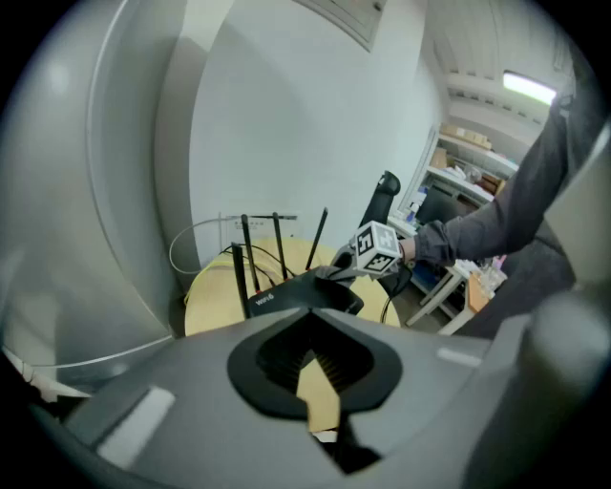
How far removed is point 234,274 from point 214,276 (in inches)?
2.17

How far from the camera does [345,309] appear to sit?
32.3cm

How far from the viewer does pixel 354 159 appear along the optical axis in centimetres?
61.9

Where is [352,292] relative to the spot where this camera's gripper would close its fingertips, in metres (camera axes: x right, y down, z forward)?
(0.118, 0.084, 0.267)

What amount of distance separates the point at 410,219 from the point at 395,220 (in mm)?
228

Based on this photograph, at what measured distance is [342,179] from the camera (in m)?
0.647

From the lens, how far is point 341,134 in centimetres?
50.8

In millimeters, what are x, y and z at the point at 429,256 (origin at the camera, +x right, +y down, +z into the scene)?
(268, 29, 261)

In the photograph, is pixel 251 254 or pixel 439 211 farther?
pixel 439 211

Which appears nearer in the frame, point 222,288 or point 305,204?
point 222,288

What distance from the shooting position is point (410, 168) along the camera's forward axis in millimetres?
1353

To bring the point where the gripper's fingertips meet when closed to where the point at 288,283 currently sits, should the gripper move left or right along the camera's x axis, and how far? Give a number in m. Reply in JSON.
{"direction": "left", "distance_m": 0.054}

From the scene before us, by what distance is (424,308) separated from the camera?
106.7cm

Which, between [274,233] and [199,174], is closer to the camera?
[199,174]

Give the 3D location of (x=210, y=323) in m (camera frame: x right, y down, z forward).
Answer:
(-0.204, 0.170, 0.248)

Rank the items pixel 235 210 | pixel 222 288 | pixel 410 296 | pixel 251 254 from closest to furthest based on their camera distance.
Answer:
pixel 251 254, pixel 222 288, pixel 235 210, pixel 410 296

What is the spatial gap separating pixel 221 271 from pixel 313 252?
10.56 inches

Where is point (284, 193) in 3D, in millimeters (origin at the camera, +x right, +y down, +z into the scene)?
(-86, -194, 540)

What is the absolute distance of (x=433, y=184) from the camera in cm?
160.0

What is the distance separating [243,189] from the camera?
451 millimetres

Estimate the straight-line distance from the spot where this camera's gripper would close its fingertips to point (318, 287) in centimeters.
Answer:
26.1

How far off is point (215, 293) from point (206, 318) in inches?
2.70

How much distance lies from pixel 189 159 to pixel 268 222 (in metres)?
0.341

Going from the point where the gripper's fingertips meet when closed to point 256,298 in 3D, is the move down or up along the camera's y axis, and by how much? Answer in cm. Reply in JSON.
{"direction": "down", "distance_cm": 6.6}

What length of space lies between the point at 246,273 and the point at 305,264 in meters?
0.205

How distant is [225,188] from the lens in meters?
0.416

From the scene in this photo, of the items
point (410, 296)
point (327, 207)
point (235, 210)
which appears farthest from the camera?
point (410, 296)
